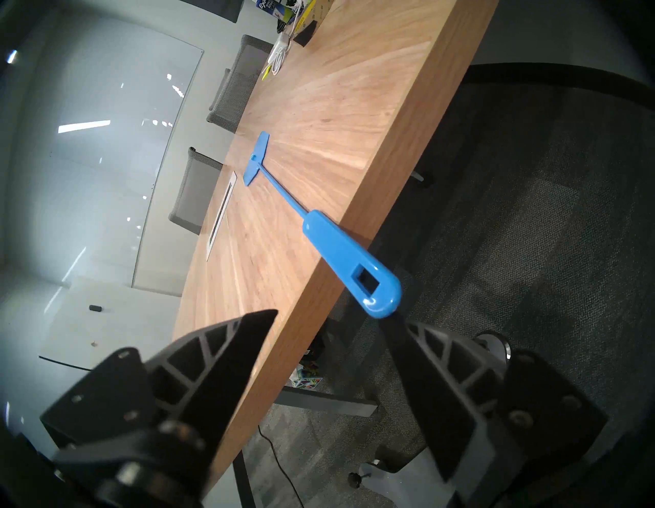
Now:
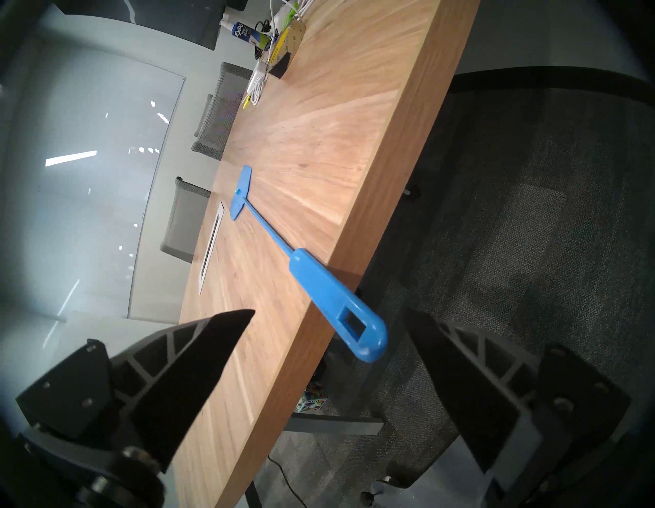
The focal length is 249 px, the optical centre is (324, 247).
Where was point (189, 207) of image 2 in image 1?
[201, 178]
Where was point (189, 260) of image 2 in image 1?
[197, 232]
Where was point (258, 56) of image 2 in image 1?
[280, 30]
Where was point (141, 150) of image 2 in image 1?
[155, 122]
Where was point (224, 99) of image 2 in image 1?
[241, 74]
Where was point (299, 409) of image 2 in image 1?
[294, 385]
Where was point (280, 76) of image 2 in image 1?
[304, 44]
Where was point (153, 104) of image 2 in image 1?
[169, 76]
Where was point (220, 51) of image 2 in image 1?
[242, 24]
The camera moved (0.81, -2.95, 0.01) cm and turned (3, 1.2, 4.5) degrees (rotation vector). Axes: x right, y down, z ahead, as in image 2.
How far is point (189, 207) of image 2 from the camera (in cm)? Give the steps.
Same point in image 1: (201, 178)
Lens distortion: small
Corrected for the turn = (201, 178) rotated by (-3, -1.2, -4.5) degrees = (191, 201)
Parallax in y = 201 − 207 = -6 px, too small to triangulate
Depth by eye ≈ 126.4 cm
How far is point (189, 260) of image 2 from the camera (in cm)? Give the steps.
Same point in image 1: (197, 232)
Lens distortion: small
Corrected for the turn = (197, 232) rotated by (-3, -1.2, -4.5) degrees = (190, 255)
Parallax in y = 255 − 260 = -5 px, too small to triangulate
Depth by eye ≈ 141.6 cm
